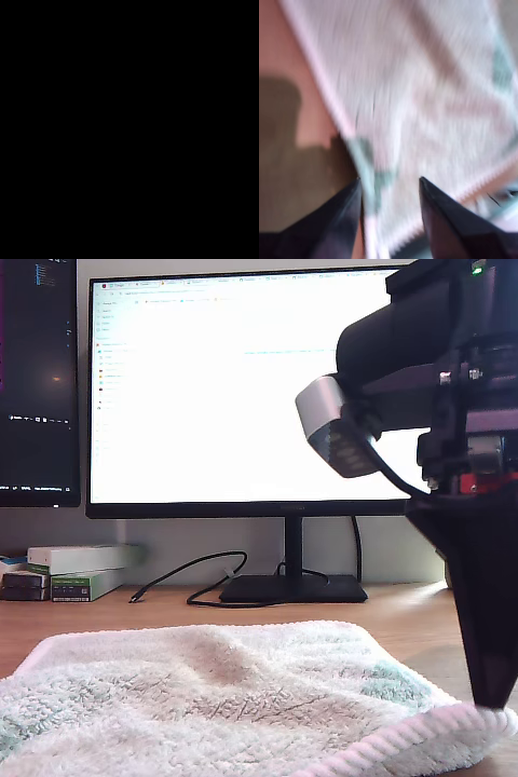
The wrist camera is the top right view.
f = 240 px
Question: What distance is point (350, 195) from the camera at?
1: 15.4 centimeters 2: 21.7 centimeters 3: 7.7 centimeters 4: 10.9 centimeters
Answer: 4

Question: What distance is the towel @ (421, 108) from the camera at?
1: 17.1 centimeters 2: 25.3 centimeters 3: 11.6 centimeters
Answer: 2

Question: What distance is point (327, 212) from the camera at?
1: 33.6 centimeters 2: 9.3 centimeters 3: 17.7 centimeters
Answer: 2

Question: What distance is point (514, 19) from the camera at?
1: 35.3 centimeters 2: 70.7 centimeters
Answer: 1

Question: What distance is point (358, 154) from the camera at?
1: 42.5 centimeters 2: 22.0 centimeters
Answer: 2

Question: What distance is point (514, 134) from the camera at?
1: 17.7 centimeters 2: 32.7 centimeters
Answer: 2

